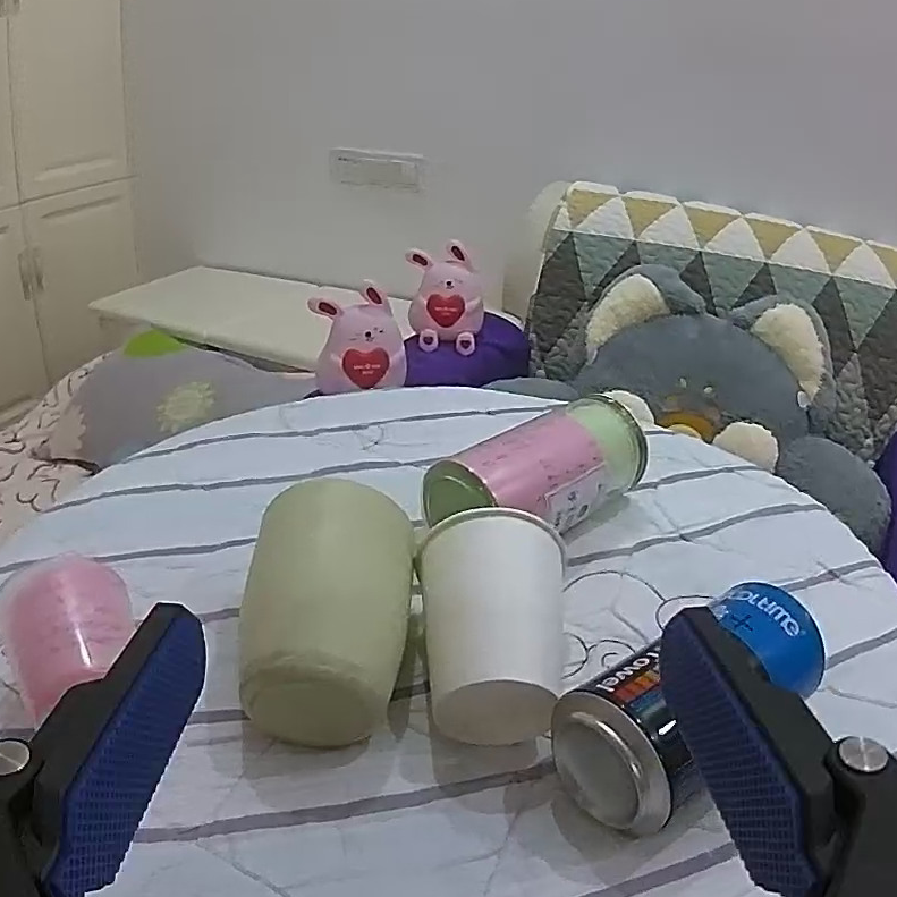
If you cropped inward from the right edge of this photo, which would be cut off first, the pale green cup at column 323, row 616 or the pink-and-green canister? the pink-and-green canister
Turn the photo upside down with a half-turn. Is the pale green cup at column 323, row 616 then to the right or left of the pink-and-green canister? right
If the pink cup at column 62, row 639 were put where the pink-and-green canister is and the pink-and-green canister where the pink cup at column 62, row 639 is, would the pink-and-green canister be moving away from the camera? no
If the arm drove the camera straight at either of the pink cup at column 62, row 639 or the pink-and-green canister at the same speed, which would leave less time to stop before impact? the pink cup
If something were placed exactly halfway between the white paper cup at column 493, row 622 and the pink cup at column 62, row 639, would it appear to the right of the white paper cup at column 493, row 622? no
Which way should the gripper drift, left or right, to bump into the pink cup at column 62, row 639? left
